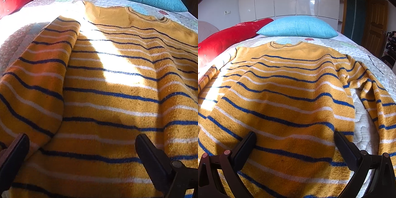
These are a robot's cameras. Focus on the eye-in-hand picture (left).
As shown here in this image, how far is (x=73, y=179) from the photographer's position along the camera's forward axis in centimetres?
10.3

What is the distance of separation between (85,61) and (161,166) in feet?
0.564

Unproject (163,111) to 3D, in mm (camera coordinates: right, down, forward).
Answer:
(80, 15, 158)

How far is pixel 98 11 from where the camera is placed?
0.337m

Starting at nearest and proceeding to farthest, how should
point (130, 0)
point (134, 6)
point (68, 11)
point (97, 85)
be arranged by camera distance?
point (97, 85) → point (68, 11) → point (134, 6) → point (130, 0)

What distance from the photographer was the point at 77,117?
14.6 centimetres

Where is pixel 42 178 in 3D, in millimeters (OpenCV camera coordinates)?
(-46, 68, 96)

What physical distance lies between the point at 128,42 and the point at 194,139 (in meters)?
0.199

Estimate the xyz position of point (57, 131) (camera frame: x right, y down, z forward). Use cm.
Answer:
(-4.2, 3.3, 13.6)

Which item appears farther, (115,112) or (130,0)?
(130,0)

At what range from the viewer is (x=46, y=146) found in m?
0.124

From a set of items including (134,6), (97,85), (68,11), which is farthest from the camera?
(134,6)

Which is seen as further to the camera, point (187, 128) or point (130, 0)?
point (130, 0)

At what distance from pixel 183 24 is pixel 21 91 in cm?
54.4

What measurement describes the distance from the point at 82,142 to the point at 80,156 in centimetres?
1.4

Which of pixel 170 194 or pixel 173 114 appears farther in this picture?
pixel 173 114

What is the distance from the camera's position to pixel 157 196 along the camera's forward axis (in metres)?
0.094

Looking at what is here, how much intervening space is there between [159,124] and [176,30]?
1.004ft

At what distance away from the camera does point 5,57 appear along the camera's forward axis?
0.644 feet

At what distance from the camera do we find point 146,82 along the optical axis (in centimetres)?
18.5

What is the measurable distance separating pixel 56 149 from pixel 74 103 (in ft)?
0.187

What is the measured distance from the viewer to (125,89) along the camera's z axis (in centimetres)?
17.4

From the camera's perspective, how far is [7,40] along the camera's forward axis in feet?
0.756
